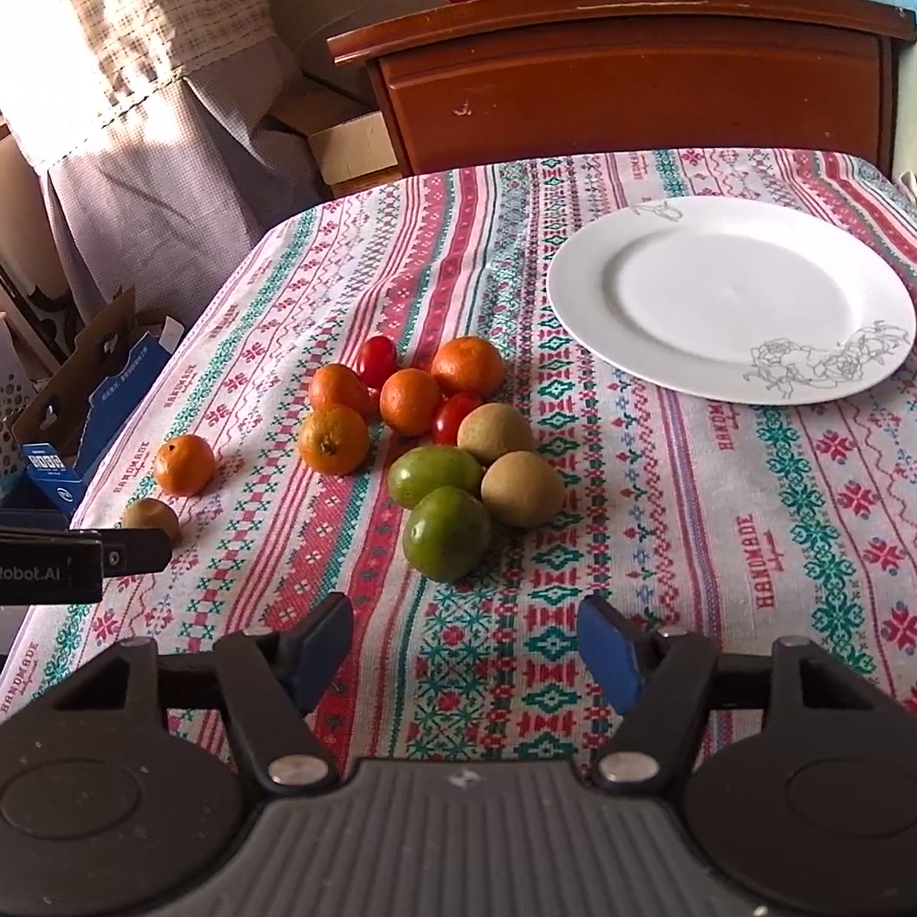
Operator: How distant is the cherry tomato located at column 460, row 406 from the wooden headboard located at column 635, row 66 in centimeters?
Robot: About 34.1 cm
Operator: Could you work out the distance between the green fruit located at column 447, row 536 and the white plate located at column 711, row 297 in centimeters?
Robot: About 19.6 cm
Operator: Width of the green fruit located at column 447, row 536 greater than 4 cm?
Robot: No
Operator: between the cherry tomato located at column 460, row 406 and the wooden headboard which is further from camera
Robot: The wooden headboard
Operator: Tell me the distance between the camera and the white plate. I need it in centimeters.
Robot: About 26.6 cm
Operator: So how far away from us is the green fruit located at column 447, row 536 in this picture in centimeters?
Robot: About 18.1 cm
